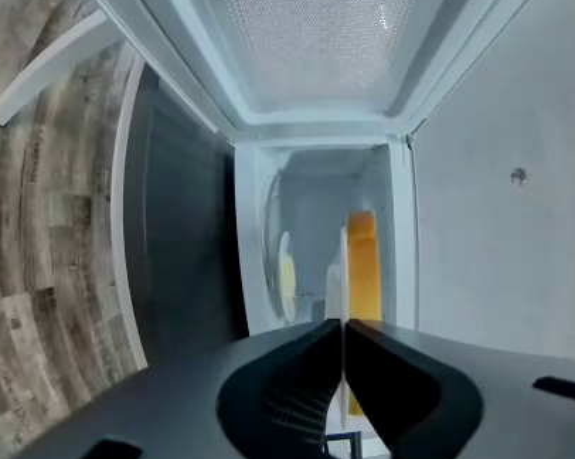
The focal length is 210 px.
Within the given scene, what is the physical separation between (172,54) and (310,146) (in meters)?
0.188

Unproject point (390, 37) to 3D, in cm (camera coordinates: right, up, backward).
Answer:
(6.4, 13.6, -10.6)

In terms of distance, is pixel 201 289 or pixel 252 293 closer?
pixel 201 289

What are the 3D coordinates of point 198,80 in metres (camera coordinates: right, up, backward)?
(-0.078, 0.119, -0.154)

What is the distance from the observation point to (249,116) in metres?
0.215

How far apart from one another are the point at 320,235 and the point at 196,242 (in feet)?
1.103

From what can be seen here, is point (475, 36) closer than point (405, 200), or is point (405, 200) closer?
point (475, 36)

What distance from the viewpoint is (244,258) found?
28.6 centimetres

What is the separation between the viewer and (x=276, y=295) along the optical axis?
322 mm

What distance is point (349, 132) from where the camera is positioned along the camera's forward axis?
0.237 meters

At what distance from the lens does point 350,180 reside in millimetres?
487

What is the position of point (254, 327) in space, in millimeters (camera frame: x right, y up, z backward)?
(-50, -137, -294)

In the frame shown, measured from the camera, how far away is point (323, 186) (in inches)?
19.77

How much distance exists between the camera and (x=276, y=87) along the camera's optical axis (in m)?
0.175

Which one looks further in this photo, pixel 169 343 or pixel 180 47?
pixel 169 343

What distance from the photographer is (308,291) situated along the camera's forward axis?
520 mm

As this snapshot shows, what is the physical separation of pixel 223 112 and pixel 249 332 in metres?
0.276

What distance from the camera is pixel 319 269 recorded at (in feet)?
1.704

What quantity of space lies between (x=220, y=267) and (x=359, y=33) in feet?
0.905

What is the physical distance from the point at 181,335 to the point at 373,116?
0.291 m

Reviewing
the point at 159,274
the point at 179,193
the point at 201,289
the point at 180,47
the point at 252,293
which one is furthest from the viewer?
the point at 252,293

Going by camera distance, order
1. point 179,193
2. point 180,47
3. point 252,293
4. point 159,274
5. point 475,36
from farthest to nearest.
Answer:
point 252,293, point 179,193, point 159,274, point 180,47, point 475,36

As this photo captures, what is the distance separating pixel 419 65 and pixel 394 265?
0.761 ft
